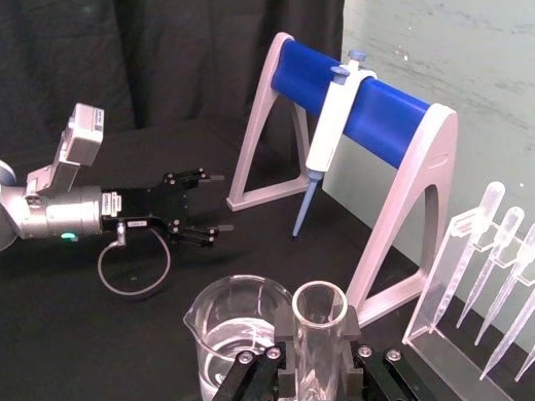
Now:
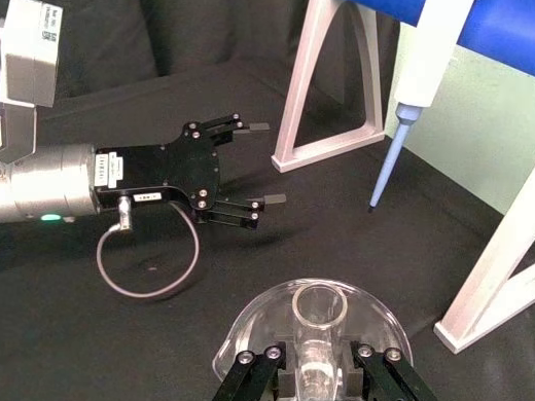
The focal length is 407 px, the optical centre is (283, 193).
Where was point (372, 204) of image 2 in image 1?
[294, 234]
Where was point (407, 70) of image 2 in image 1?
[313, 148]
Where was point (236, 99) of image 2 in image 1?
[200, 150]
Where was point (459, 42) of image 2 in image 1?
[344, 133]
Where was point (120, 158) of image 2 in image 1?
[119, 196]
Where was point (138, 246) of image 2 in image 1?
[122, 261]
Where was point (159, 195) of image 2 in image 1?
[146, 223]
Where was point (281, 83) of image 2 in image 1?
[237, 140]
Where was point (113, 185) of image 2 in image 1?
[114, 214]
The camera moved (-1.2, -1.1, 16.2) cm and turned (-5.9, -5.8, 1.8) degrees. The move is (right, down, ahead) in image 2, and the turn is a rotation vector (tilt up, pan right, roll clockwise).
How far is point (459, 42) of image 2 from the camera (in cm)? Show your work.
Same point in image 1: (344, 133)
Lens distortion: small
Corrected for the turn = (344, 133) rotated by (5.9, 5.8, -1.8) degrees = (386, 85)
Shift in x = 386 - 459 = -73 px
Pixels from centre = 386 - 283 = 103 px
Depth = (focal length * move right - pixels from centre * move ahead) / shift = (407 * (-1.2) - 103 * 16.2) / (-73) = (-488.4 - 1668.6) / (-73) = -2157 / (-73) = 29.5 cm
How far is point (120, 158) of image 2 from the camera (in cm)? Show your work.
Same point in image 1: (119, 196)
Lens distortion: small
Corrected for the turn = (119, 196) rotated by (5.9, 5.8, -1.8) degrees = (164, 159)
Shift in x = 164 - 120 = 44 px
Pixels from centre = 164 - 283 = -119 px
Depth = (focal length * move right - pixels from centre * move ahead) / shift = (407 * (-1.2) - (-119) * 16.2) / 44 = (-488.4 - (-1927.8)) / 44 = 1439.4 / 44 = 32.7 cm
